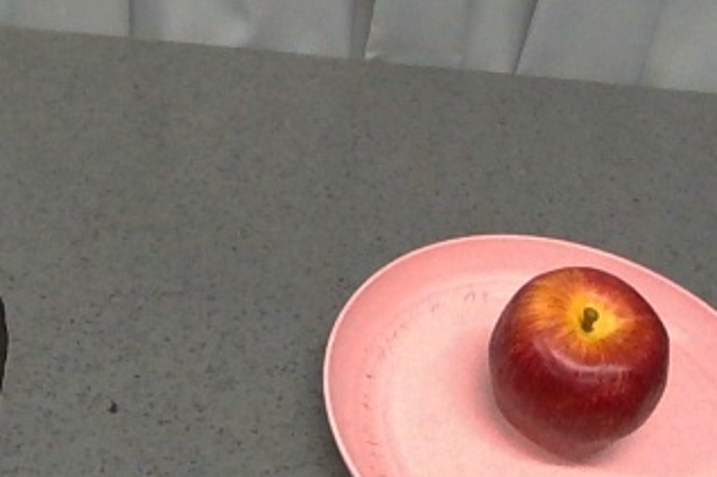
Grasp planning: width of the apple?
around 0.076 m
